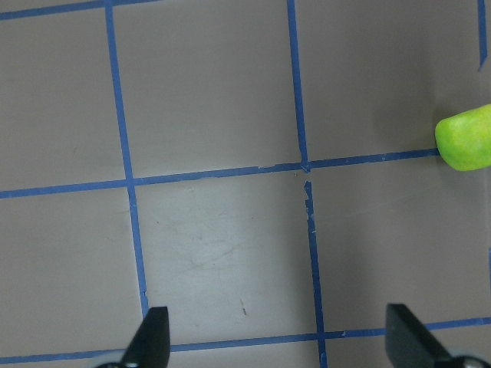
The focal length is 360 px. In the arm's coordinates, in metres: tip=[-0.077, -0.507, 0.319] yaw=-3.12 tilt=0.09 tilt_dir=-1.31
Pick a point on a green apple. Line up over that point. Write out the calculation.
Green apple: at (462, 134)
Where the gripper would land: (263, 220)
Error right in the picture ≈ 0.232 m
Error up in the picture ≈ 0.106 m
Picture right, in the arm's axes = (cos(yaw), sin(yaw)) = (cos(-3.12), sin(-3.12)) = (-1.000, -0.022)
Picture up, in the arm's axes = (-sin(yaw), cos(yaw)) = (0.022, -1.000)
Move = error right · picture right + error up · picture up = 0.232 · (-1.000, -0.022) + 0.106 · (0.022, -1.000) = (-0.230, -0.111) m
Target = tip + move = (-0.077, -0.507) + (-0.230, -0.111) = (-0.307, -0.618) m
Distance to move = √((-0.230)² + (-0.111)²) = 0.255 m
Lined up already (within 0.02 m)? 0.255 ≥ 0.02, so no
